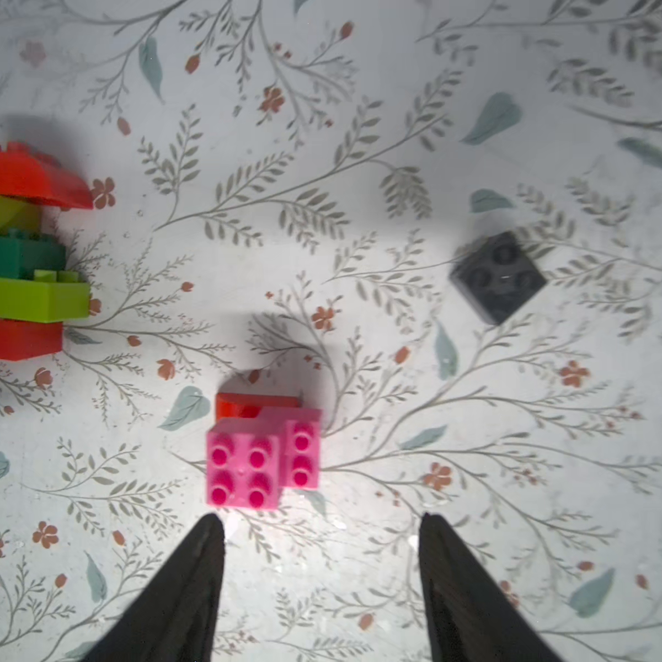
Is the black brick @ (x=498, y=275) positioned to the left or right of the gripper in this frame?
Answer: right
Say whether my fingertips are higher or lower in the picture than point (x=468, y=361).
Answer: lower
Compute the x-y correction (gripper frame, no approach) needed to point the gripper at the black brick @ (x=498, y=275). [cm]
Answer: 8.3 right; 2.6 up
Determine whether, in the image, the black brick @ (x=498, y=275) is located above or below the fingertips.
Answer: above
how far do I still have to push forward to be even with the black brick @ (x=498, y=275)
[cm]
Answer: 11.3
